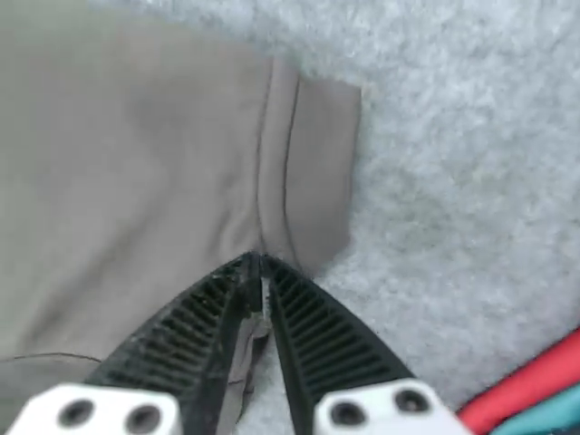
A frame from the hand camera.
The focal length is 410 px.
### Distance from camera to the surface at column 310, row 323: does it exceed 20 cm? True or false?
False

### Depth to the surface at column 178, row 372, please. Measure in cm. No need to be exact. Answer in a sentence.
From the lens, the surface at column 178, row 372 is about 9 cm away.

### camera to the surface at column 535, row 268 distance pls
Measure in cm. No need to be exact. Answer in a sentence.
Along the camera's viewing axis, the surface at column 535, row 268 is 15 cm out.

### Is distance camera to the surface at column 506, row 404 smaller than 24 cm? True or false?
True

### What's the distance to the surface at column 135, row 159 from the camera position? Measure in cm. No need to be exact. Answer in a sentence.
From the viewpoint of this photo, the surface at column 135, row 159 is 13 cm away.

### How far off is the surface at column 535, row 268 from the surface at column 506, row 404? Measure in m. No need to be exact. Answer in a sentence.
Measured point to point, the surface at column 506, row 404 and the surface at column 535, row 268 are 0.06 m apart.

